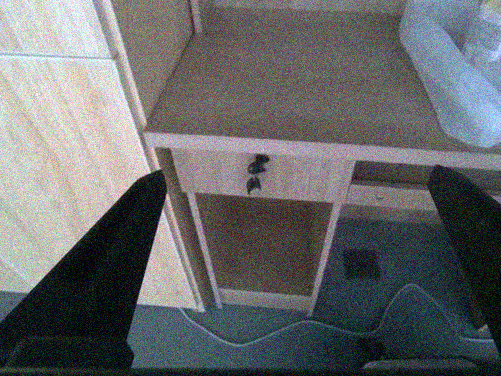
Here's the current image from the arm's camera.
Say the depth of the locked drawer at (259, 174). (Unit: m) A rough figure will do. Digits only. 0.56
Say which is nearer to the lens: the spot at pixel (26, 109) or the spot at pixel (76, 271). spot at pixel (76, 271)
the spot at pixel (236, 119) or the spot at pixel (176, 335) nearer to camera spot at pixel (236, 119)
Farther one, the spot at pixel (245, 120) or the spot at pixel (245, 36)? spot at pixel (245, 36)
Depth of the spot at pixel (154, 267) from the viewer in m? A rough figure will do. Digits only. 0.82
